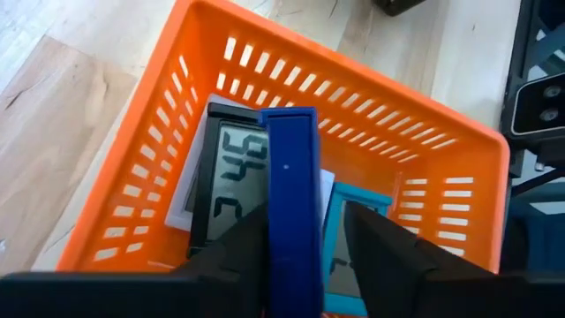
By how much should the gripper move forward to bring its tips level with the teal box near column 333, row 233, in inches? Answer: Along the gripper's pointing direction, the teal box near column 333, row 233 lies ahead of the fingertips by 0.7 in.
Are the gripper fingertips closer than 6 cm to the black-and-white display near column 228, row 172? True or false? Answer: True
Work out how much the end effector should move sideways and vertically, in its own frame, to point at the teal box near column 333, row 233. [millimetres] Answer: To center the teal box near column 333, row 233 on the tool axis, the gripper moves 12 mm to the right and 21 mm down.
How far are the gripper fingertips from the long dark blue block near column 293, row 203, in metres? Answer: Right now, the long dark blue block near column 293, row 203 is 0.035 m from the gripper tips.
